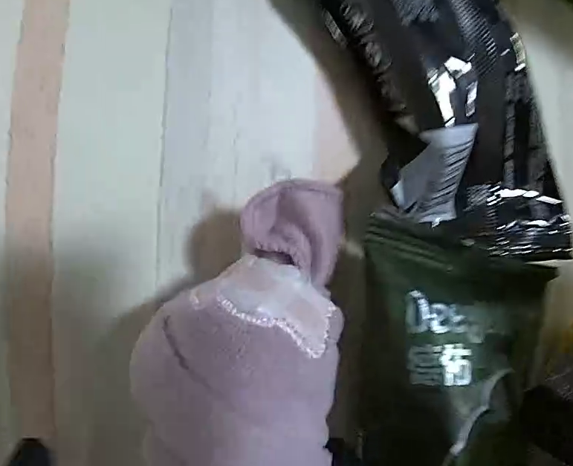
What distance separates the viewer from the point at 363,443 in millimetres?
112

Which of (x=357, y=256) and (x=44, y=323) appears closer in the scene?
(x=44, y=323)

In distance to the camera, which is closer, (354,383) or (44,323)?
(44,323)

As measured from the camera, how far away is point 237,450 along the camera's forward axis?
0.247ft

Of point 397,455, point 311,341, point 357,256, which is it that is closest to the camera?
point 311,341

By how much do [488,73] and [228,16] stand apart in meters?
0.07

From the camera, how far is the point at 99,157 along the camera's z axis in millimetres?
101

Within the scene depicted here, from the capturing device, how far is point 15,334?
95 millimetres

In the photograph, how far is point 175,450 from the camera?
7.7 centimetres

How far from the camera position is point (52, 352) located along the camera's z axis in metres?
0.10

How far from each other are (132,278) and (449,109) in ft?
0.29

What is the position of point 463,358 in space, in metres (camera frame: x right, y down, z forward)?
(0.042, 0.026, 0.098)

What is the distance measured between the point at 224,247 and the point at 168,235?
0.045ft

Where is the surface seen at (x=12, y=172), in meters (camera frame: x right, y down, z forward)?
(-0.064, -0.017, 0.095)

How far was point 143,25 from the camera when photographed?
0.10m

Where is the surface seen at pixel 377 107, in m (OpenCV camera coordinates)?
(0.026, -0.035, 0.124)

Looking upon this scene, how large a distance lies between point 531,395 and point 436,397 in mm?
29

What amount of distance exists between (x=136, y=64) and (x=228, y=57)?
23 mm

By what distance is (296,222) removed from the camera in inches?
3.62

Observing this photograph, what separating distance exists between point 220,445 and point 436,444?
5.2cm

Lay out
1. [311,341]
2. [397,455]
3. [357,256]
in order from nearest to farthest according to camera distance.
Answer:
[311,341] → [397,455] → [357,256]

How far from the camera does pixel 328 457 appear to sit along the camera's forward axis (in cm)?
8.9

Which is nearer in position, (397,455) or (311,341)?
(311,341)
